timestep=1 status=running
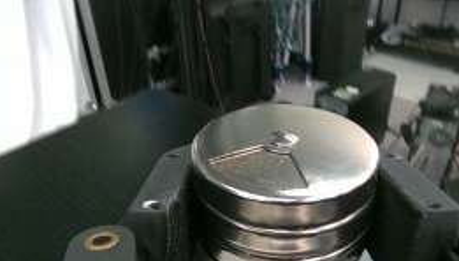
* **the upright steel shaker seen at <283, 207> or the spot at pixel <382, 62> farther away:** The spot at pixel <382, 62>.
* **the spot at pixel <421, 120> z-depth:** 56 inches.
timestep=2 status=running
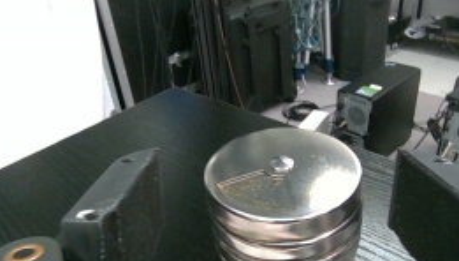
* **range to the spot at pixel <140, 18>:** 75 inches.
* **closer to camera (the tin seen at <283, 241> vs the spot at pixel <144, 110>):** The tin seen at <283, 241>.
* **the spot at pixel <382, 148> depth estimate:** 65 inches.
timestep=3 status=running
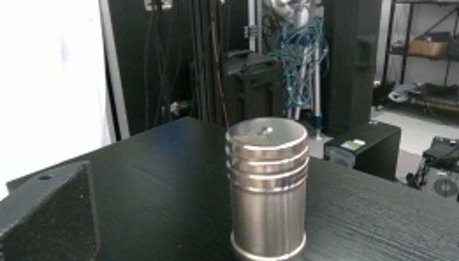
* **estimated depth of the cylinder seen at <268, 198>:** 7 inches.
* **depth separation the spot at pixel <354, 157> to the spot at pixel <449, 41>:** 43 inches.
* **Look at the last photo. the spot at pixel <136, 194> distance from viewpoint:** 12 inches.
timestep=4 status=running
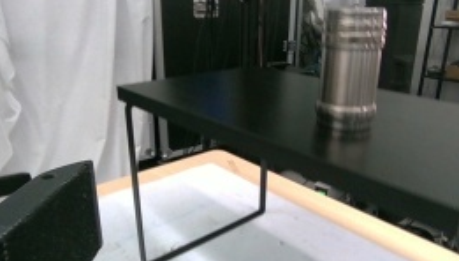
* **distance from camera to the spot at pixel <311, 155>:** 9 inches.
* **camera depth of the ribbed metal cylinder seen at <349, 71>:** 10 inches.
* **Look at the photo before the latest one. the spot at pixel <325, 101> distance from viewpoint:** 100 inches.
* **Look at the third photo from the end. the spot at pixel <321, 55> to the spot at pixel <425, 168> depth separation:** 91 inches.
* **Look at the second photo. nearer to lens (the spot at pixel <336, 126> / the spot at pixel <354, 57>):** The spot at pixel <336, 126>.
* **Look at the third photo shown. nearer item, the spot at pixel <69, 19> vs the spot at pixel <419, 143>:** The spot at pixel <69, 19>.
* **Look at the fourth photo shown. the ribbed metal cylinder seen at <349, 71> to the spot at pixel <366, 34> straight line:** 1 inch.
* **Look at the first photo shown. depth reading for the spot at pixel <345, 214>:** 3 inches.
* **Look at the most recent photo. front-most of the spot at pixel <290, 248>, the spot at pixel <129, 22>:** The spot at pixel <290, 248>.
